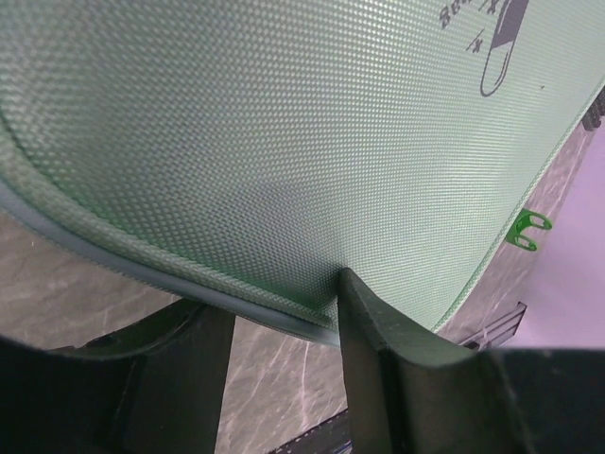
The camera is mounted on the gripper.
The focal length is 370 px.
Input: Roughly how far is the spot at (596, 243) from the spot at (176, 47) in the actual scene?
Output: 71.4 centimeters
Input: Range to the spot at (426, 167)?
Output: 14.3 centimeters
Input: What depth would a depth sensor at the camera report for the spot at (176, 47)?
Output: 8.3 centimeters
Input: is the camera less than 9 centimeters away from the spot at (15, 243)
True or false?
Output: False
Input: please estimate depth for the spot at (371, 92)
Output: 11.7 centimeters
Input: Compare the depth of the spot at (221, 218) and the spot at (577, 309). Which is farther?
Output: The spot at (577, 309)
